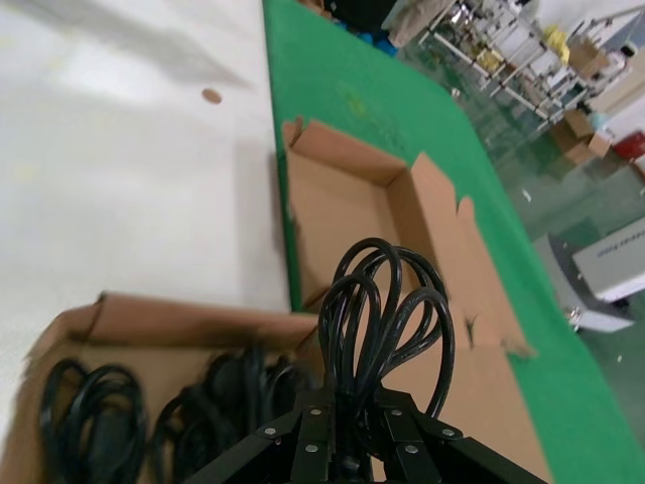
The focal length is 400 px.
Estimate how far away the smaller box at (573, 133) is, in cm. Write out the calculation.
Physical size ≈ 60.0 cm
Opposite edges: (561, 120), (594, 156)
Apparent size = √((594 − 561)² + (156 − 120)²) = 49 px
Distance = focal length × physical size ÷ apparent size = 400 × 60.0 ÷ 49 = 489.8 cm
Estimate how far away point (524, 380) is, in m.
0.55
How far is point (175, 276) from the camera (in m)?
0.35
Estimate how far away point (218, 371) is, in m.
0.29
